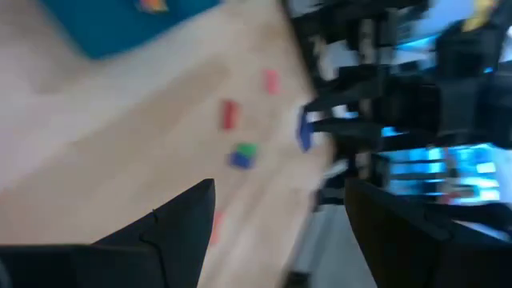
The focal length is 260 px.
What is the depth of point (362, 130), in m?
0.261
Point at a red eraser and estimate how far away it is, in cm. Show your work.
Pixel: (270, 74)
Endpoints: (272, 70), (272, 94)
Span in the image = 94 - 70 = 24 px
True span ≈ 5.1 cm
Distance from the camera = focal length * true span / span in the image = 260 * 5.1 / 24 = 55.2 cm
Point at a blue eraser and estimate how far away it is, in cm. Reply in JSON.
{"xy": [241, 161], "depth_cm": 42.9}
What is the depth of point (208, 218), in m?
0.094
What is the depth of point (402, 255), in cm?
7.2
